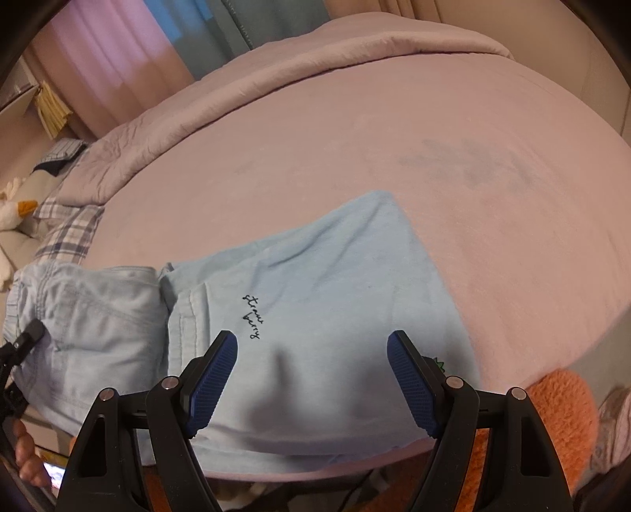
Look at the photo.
<question>What's farther from the viewpoint: point (194, 374) or point (430, 78)?</question>
<answer>point (430, 78)</answer>
<question>Not the pixel distance, the real one: how far is point (430, 78) from point (326, 478)?</question>
<answer>57.0 cm</answer>
<question>Tell me how far into the scene point (346, 106) sits, measured from the camera.</question>
<answer>32.7 cm</answer>
<question>What's the depth to point (304, 361)?</question>
<answer>15.0 cm</answer>
